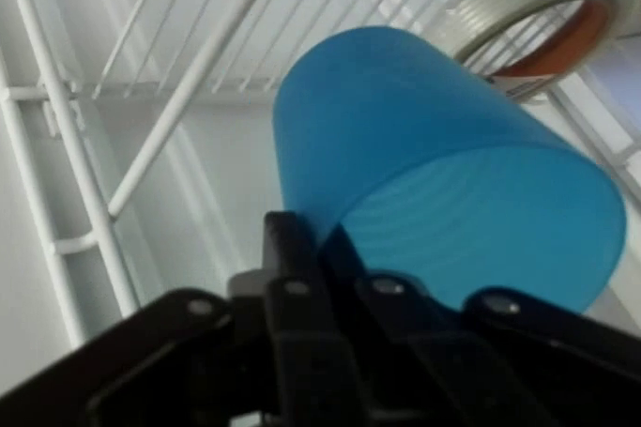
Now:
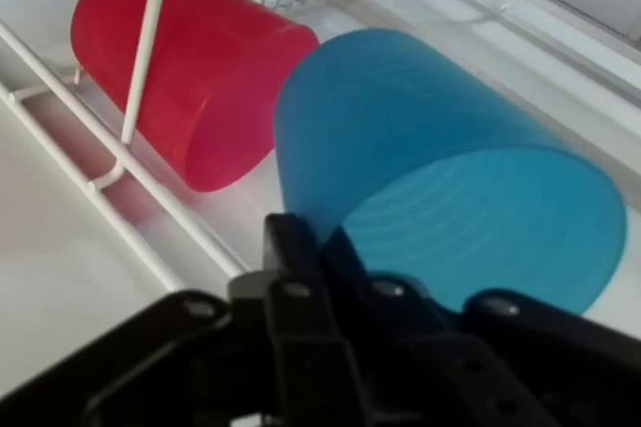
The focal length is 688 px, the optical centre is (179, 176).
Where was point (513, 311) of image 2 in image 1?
on the gripper
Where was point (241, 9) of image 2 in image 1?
out of view
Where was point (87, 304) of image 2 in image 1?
out of view
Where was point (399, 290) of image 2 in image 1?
on the gripper
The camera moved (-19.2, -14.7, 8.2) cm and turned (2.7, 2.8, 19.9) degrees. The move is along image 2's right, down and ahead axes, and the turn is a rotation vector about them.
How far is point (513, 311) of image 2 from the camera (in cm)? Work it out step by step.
Same point in image 1: it moves with the camera, so can't triangulate
Estimated depth: about 11.7 cm
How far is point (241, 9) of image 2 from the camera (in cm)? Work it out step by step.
Same point in image 1: out of view, so can't triangulate
Estimated depth: about 25.6 cm
